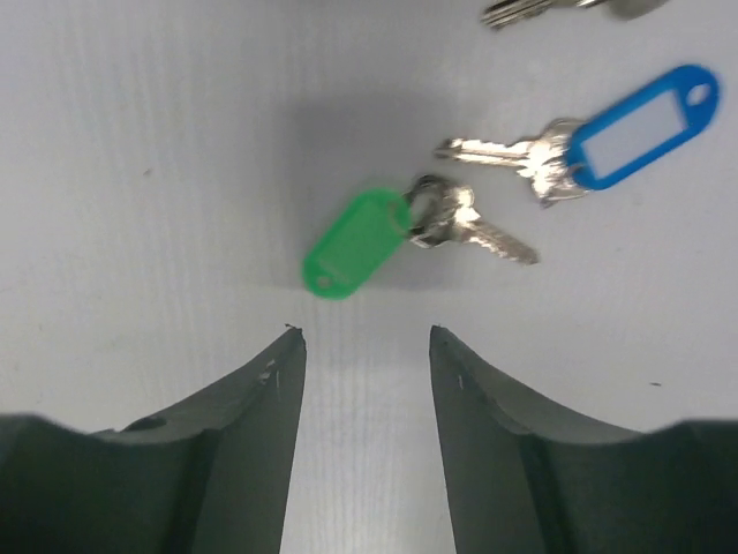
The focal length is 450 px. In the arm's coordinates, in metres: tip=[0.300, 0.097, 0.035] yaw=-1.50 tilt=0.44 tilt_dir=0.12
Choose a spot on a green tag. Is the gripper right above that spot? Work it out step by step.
Green tag: pixel (373, 227)
Going straight down, the gripper lands at: (368, 297)
Gap right in the picture ≈ 0.002 m
Gap up in the picture ≈ 0.030 m
Picture right, in the arm's axes = (cos(yaw), sin(yaw)) = (cos(-1.50), sin(-1.50)) = (0.071, -0.997)
Picture up, in the arm's axes = (-sin(yaw), cos(yaw)) = (0.997, 0.071)
Move = gap right · picture right + gap up · picture up = 0.002 · (0.071, -0.997) + 0.030 · (0.997, 0.071) = (0.030, 0.000) m
Goal = tip + move = (0.300, 0.097) + (0.030, 0.000) = (0.330, 0.097) m
Length of the move = √(0.030² + 0.000²) = 0.030 m
Lined up (within 0.02 m)? 0.030 ≥ 0.02, so no
